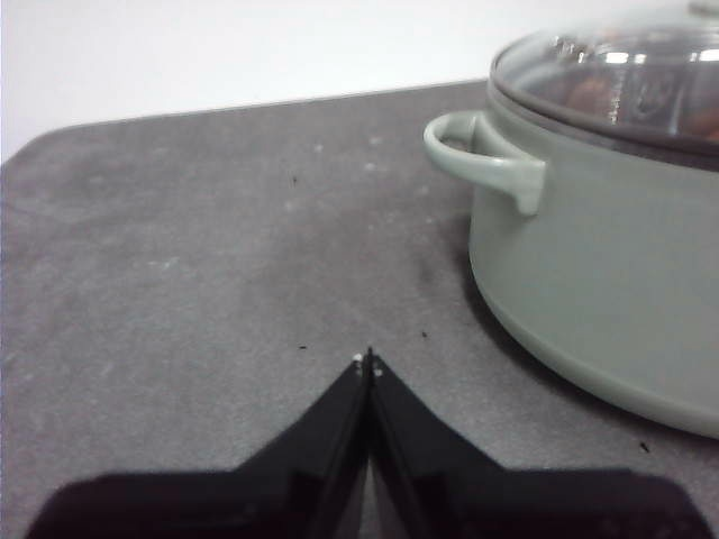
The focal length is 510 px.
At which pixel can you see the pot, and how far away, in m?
(607,271), 0.202 m

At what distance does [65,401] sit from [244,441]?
0.111 meters

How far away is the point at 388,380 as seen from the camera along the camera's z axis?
0.372ft

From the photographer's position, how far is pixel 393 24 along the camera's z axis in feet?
2.314

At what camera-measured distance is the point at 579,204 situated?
7.91 inches

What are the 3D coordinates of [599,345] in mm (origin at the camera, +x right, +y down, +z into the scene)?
(100, 32, 221)

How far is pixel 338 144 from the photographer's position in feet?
1.891

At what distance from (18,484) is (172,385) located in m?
0.081

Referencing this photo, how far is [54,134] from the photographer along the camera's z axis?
690mm

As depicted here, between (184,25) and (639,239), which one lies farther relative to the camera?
(184,25)

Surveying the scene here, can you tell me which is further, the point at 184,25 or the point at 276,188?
the point at 184,25

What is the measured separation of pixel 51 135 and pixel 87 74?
0.310 feet

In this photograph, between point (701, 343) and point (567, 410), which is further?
point (567, 410)

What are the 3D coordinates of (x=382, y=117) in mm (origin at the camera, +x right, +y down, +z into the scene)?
(19, -193, 643)

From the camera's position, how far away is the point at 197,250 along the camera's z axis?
405 mm

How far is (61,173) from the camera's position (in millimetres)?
568

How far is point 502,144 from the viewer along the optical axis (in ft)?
0.753

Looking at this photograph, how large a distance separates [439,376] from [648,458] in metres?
0.102
